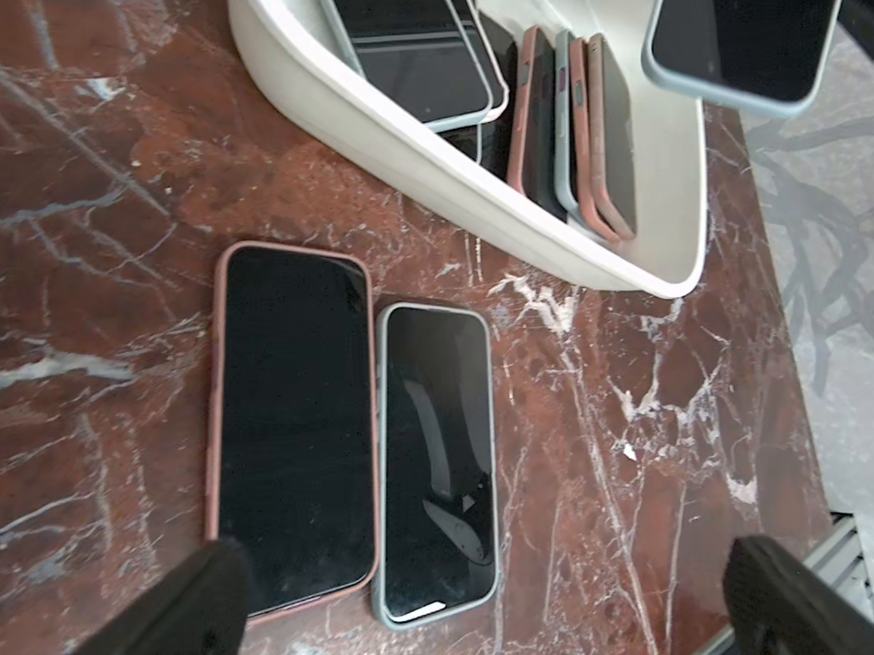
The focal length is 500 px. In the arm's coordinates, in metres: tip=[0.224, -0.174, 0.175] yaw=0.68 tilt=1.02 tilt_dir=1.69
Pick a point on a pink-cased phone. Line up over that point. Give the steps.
Pink-cased phone: at (286, 248)
Spot straight below the gripper: (236, 514)
Error right in the picture ≈ 0.006 m
Error up in the picture ≈ 0.111 m
Picture right, in the arm's axes = (cos(yaw), sin(yaw)) = (cos(0.68), sin(0.68)) = (0.778, 0.629)
Picture up, in the arm's axes = (-sin(yaw), cos(yaw)) = (-0.629, 0.778)
Move = error right · picture right + error up · picture up = 0.006 · (0.778, 0.629) + 0.111 · (-0.629, 0.778) = (-0.065, 0.090) m
Target = tip + move = (0.224, -0.174) + (-0.065, 0.090) = (0.159, -0.084) m
Length of the move = √((-0.065)² + 0.090²) = 0.111 m
Already lined up (within 0.02 m)? 0.111 ≥ 0.02, so no
